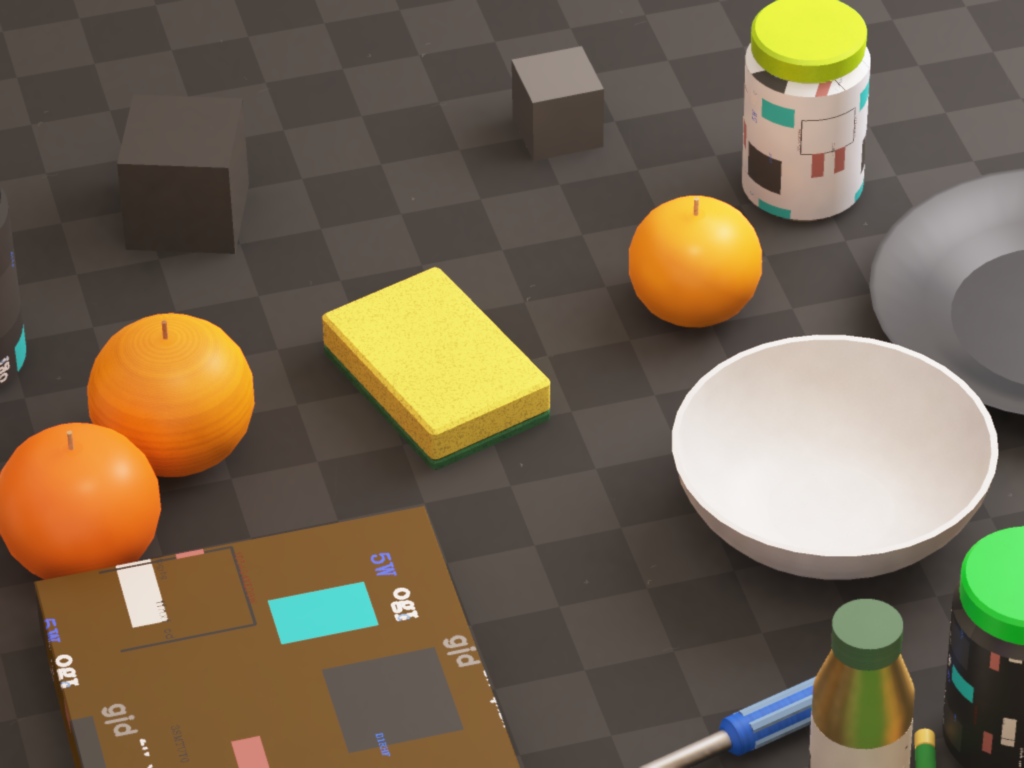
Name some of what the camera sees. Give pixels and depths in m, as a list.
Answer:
- sponge (436, 368): 2.029 m
- cube (557, 103): 2.170 m

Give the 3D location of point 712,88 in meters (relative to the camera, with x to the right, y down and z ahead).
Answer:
(0.109, -0.160, 2.235)

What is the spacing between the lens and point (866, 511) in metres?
1.982

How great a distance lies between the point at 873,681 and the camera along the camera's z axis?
5.728ft

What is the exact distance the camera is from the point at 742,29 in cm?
227.4

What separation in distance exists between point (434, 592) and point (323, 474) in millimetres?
133

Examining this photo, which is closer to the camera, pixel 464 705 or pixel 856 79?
pixel 464 705

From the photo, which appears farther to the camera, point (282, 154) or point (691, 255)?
point (282, 154)

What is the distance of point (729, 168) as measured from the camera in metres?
2.184

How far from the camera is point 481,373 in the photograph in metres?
2.026

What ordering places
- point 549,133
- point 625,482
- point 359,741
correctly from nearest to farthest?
point 359,741
point 625,482
point 549,133

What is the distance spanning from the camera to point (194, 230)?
212.9 cm

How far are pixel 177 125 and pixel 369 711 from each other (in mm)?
410

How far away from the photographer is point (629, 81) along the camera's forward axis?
2.241 metres

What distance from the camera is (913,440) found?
2003 millimetres

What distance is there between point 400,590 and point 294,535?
2.47 inches

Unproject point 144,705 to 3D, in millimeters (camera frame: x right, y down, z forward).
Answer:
(-165, 145, 1852)

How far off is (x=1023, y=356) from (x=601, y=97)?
0.901ft
